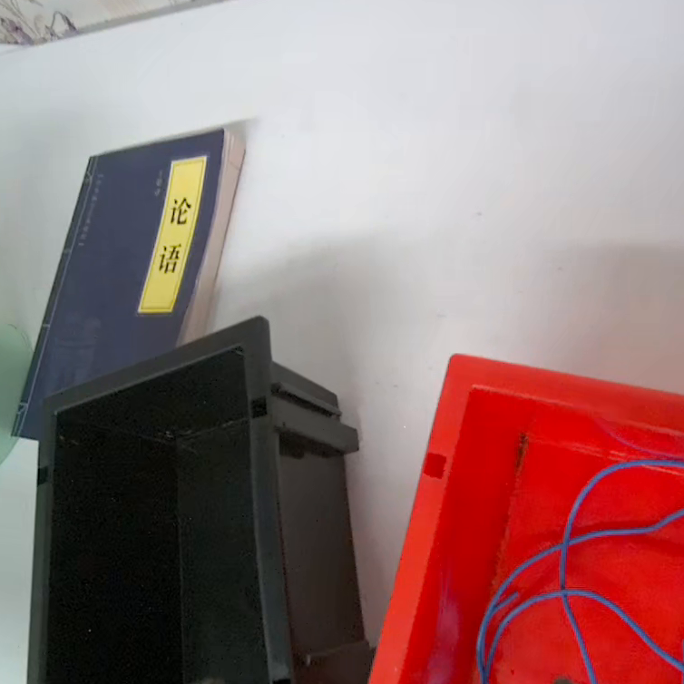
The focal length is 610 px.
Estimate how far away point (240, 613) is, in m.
0.291
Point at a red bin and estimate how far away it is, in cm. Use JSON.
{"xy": [680, 576], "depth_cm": 22.2}
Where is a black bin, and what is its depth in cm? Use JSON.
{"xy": [197, 565], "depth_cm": 30.7}
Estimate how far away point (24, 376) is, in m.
0.395
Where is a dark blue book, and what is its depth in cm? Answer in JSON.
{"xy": [130, 297], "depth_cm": 36.8}
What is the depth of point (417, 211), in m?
0.312
